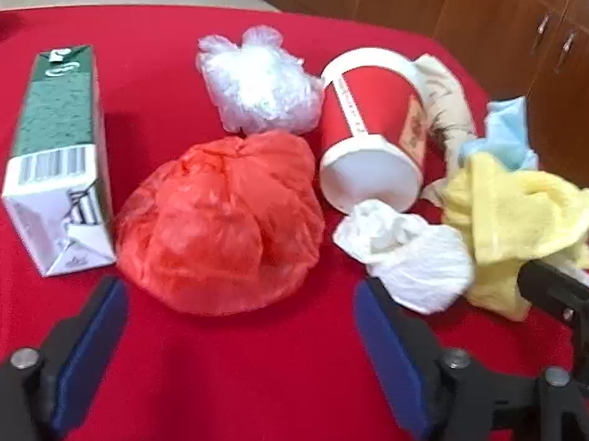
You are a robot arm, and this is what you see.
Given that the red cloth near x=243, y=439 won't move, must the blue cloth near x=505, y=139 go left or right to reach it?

left

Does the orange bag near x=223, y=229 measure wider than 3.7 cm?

yep

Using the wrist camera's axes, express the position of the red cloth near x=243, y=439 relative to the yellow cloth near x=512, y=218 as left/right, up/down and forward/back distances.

left 12.0 cm / down 7.7 cm / back 2.1 cm

